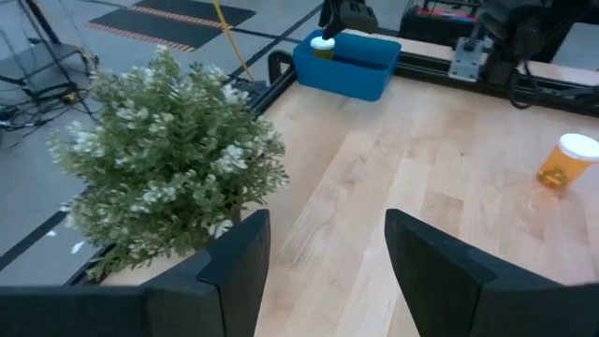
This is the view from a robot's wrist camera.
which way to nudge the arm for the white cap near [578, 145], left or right Right.
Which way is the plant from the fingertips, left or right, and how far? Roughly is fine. It comes to 0.11 metres left.
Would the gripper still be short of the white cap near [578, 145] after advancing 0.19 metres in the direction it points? Yes
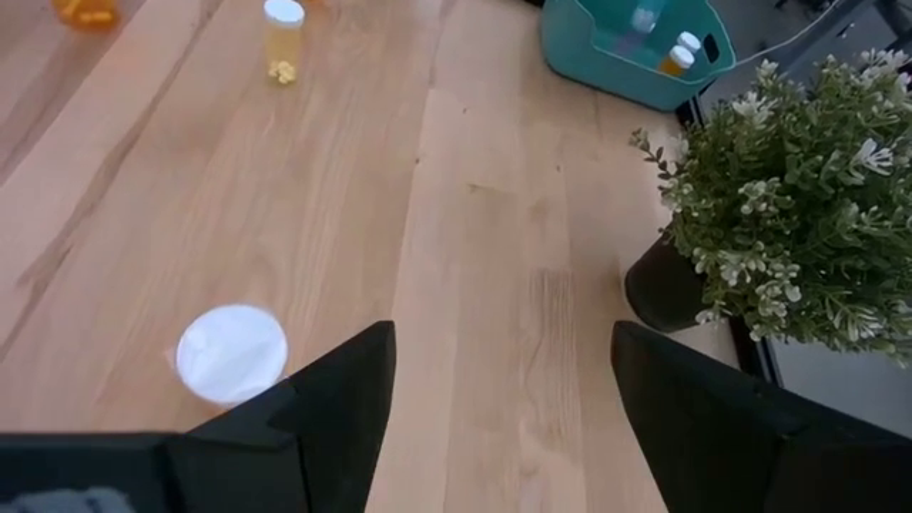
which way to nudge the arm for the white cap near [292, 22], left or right Left.
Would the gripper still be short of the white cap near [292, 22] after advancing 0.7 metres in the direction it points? No
